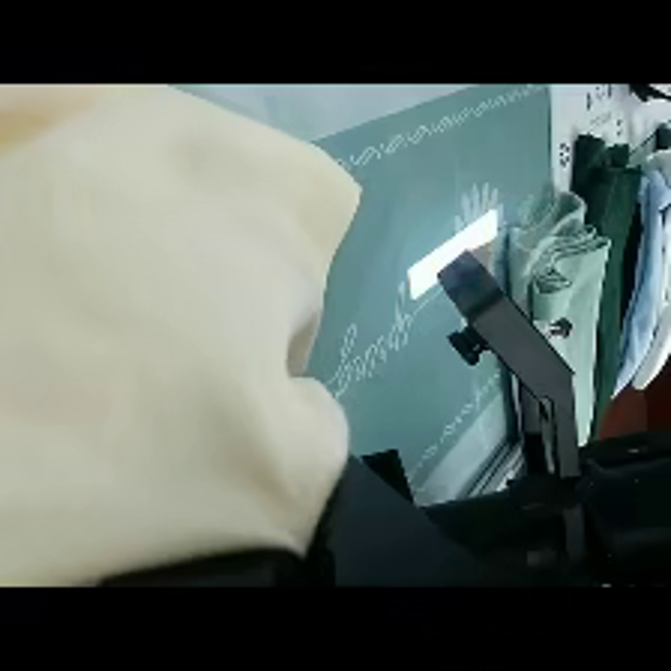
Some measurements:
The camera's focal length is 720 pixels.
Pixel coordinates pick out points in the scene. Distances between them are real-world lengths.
The segment joining pixel (600, 214) and pixel (588, 334) has a length of 5.3 inches.
The segment joining pixel (636, 274) and pixel (621, 118) has a length of 7.7 inches.
The segment joining pixel (378, 432) and pixel (486, 202) has a length of 8.5 inches.
Ranking pixel (378, 432) and pixel (600, 214) by depth, the farther comes out as pixel (600, 214).
